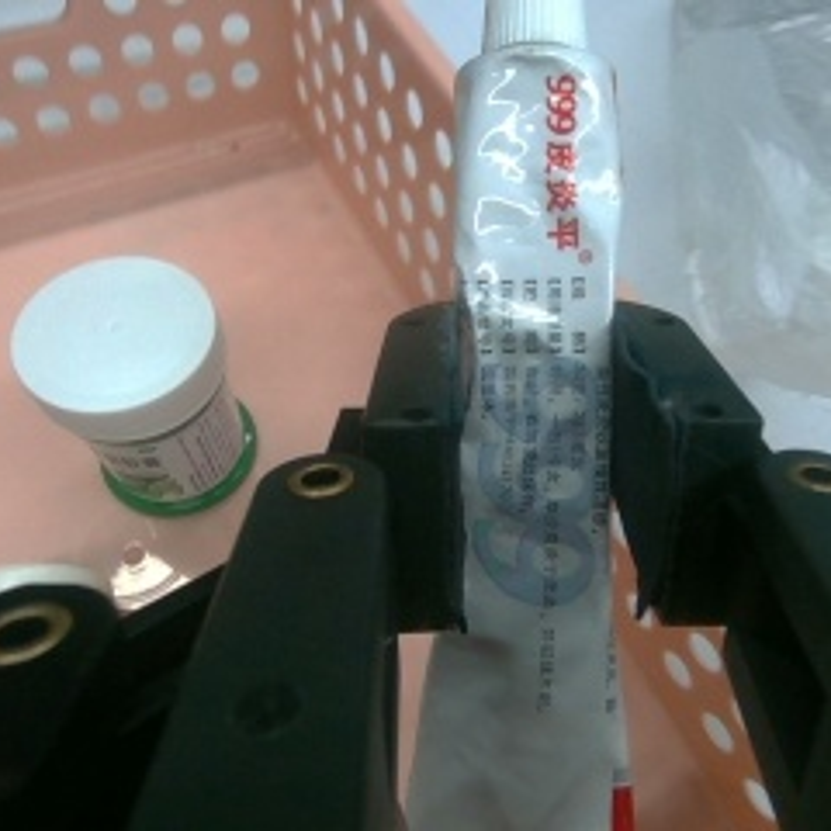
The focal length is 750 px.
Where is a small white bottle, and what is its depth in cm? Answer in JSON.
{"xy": [115, 334], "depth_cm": 15.4}
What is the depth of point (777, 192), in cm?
27.2
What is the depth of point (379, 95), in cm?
19.1
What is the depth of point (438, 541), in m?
0.084
